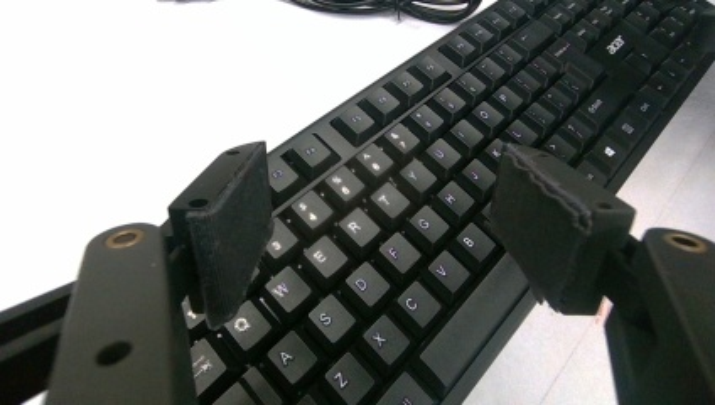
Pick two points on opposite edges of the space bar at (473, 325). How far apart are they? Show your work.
Real size ≈ 1.5 cm
Opposite edges: (457, 312), (488, 337)
Size in the image = √((488 − 457)² + (337 − 312)²) = 40 px
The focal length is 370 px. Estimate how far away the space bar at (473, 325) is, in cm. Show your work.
Distance from the camera = focal length × real size ÷ size in the image = 370 × 1.5 ÷ 40 = 13.9 cm
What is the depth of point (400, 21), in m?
0.251
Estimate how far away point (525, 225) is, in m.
0.095
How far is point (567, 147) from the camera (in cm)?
18.7
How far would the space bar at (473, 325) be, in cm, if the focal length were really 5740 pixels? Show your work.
Distance from the camera = focal length × real size ÷ size in the image = 5740 × 1.5 ÷ 40 = 215.2 cm
